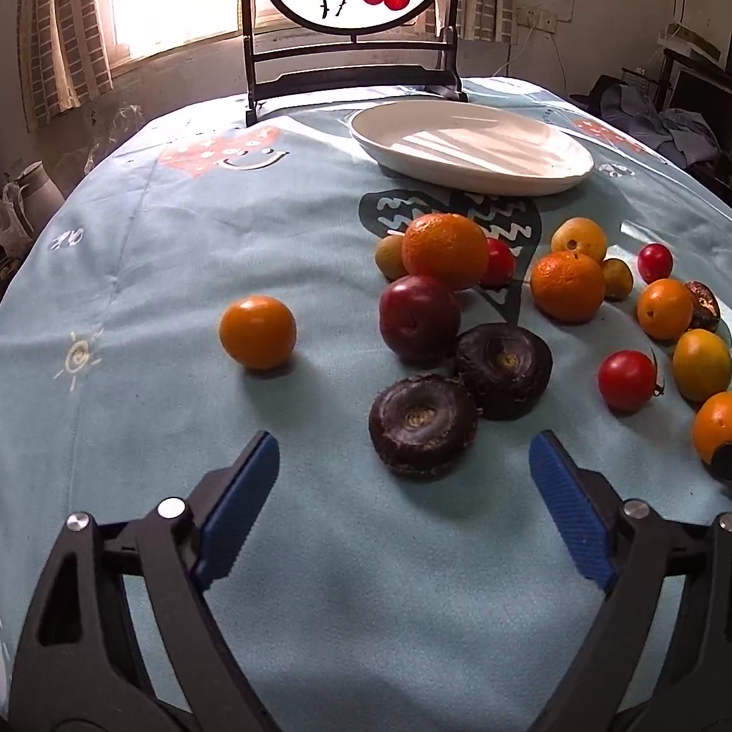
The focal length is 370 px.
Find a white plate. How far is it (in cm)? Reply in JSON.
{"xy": [461, 146], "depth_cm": 36.3}
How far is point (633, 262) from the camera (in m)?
0.247
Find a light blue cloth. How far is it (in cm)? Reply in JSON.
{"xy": [378, 601], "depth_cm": 10.1}
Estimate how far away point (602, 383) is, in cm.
15.7
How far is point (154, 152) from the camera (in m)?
0.349
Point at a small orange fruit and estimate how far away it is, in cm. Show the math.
Location: (259, 329)
Endpoints: (257, 295), (257, 370)
Apparent size = 370 - 295 = 75 px
True size ~ 3.4 cm
Distance from the camera = focal length * true size / apparent size = 370 * 3.4 / 75 = 16.8 cm
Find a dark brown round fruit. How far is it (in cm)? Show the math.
Location: (504, 364)
Endpoints: (504, 323), (504, 419)
Apparent size = 419 - 323 = 96 px
True size ~ 4.3 cm
Distance from the camera = focal length * true size / apparent size = 370 * 4.3 / 96 = 16.6 cm
